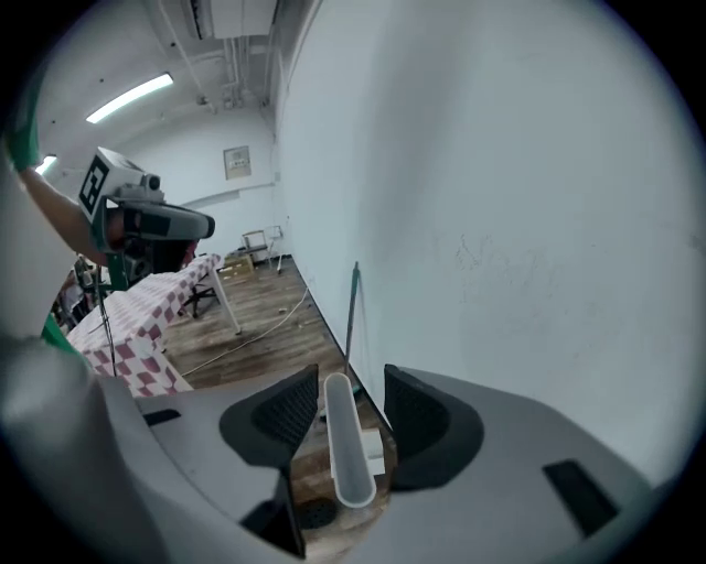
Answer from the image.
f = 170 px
1. Which is at a greater distance from the camera, the spot at pixel (x=356, y=381) or the spot at pixel (x=348, y=204)? Tell me briefly.
I'd go with the spot at pixel (x=356, y=381).
2. How far is the spot at pixel (x=300, y=320) from where the picture was taken? Roughly is fine. Tell me briefly.
It's 145cm away.
3. Please report the distance between the lens and the spot at pixel (x=393, y=235). Roughly is fine. Tell me briefly.
That's 36cm.
4. is the spot at pixel (x=461, y=264) more distant from the lens than the spot at pixel (x=200, y=306)
Nope.
